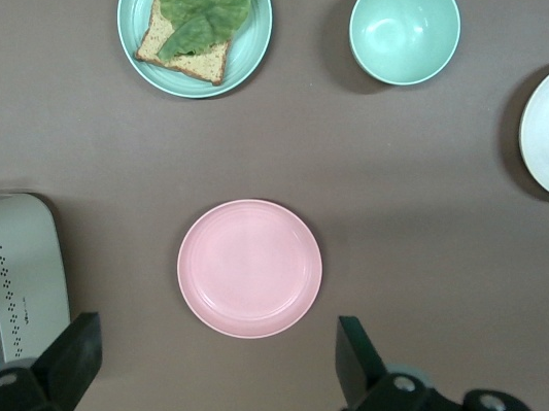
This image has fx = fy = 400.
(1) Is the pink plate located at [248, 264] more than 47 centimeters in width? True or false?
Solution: false
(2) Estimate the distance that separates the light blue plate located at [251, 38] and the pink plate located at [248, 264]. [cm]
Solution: The distance is about 30.8 centimeters.
